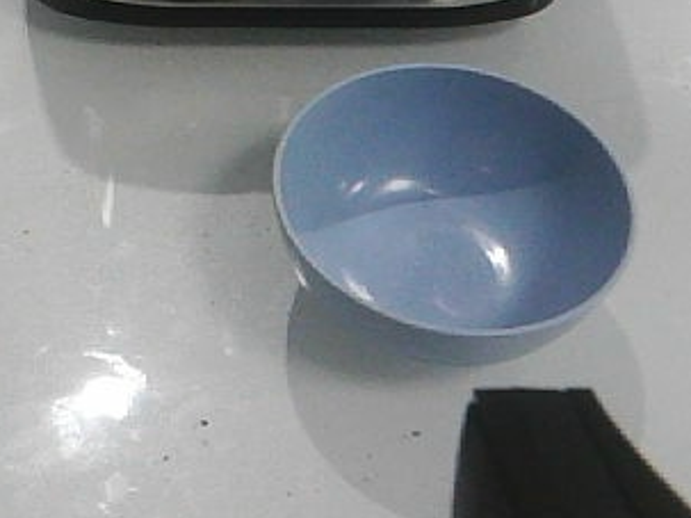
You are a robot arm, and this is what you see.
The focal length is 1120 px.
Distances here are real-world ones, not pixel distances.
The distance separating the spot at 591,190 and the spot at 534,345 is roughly 8.0 centimetres.
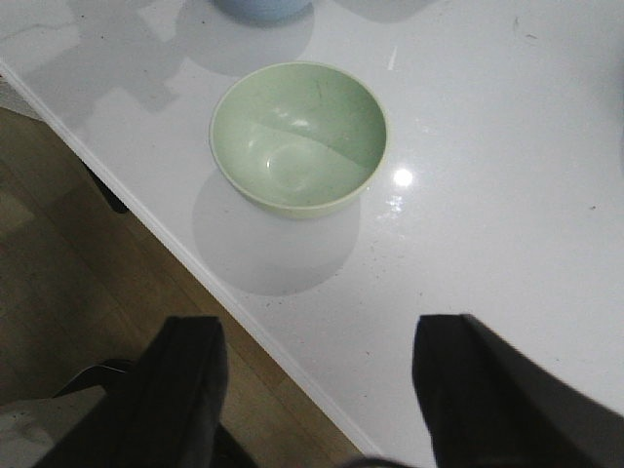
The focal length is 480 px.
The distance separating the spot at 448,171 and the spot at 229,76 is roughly 21.8 centimetres.
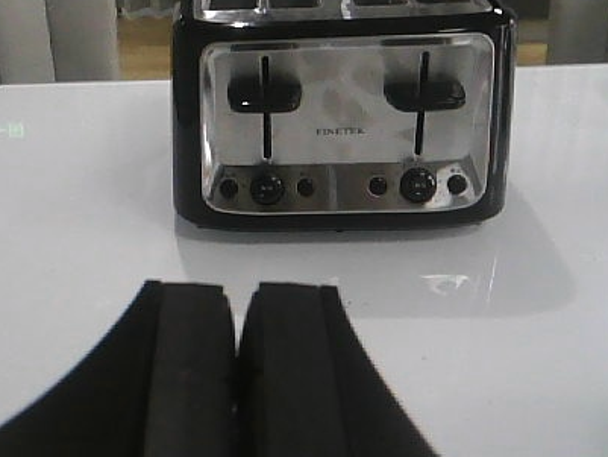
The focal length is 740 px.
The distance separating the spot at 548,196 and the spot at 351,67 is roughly 23.8 centimetres.
